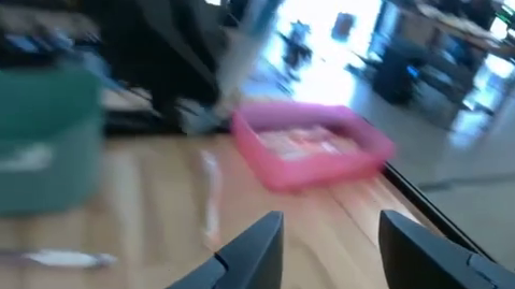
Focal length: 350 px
Seen from the camera, the pink bin at (284, 175) lies at a depth of 0.53 m.
To be in line with the pink bin at (284, 175), the fingertips should slide 0.04 m left.
